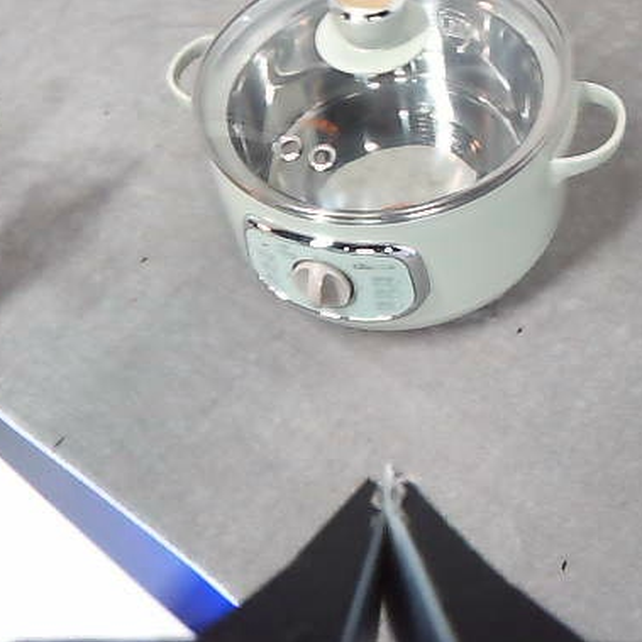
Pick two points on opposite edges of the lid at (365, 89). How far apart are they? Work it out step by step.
Actual size ≈ 23.3 cm
Opposite edges: (197, 104), (569, 71)
Size in pixels = √((569 − 197)² + (104 − 71)²) = 373 px
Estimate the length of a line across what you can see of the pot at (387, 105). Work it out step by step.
Actual size ≈ 24.4 cm
Opposite edges: (238, 240), (559, 26)
Size in pixels = √((559 − 238)² + (240 − 26)²) = 386 px
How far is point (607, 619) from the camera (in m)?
0.437
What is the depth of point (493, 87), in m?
0.533
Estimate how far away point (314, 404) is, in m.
0.524
